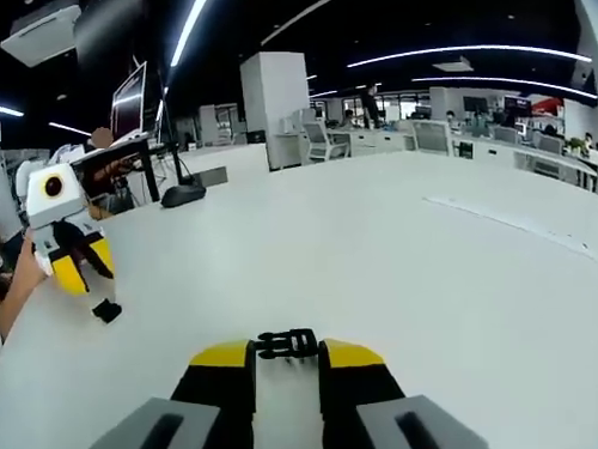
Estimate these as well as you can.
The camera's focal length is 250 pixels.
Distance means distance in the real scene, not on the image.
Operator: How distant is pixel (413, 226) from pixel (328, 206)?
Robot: 13.3 centimetres
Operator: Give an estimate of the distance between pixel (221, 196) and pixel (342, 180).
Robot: 25.3 centimetres
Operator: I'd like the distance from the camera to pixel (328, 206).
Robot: 36.8 centimetres
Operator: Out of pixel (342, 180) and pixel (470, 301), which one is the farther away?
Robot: pixel (342, 180)
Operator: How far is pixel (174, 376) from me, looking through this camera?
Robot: 11.5 centimetres
